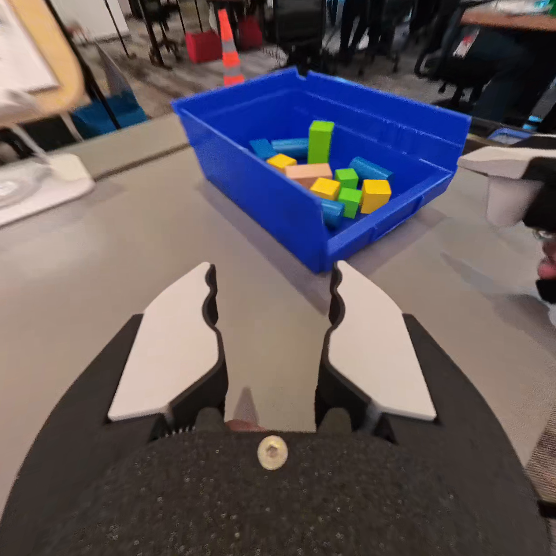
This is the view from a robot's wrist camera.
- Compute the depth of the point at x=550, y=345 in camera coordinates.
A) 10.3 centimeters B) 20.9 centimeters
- B
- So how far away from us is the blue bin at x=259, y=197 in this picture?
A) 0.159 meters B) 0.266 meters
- B
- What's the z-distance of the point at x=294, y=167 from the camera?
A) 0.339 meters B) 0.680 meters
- A
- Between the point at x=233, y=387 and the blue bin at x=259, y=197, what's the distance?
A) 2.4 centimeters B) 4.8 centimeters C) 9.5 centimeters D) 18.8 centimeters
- D
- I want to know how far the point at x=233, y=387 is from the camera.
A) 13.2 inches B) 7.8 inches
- B
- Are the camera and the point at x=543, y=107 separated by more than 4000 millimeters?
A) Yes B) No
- B
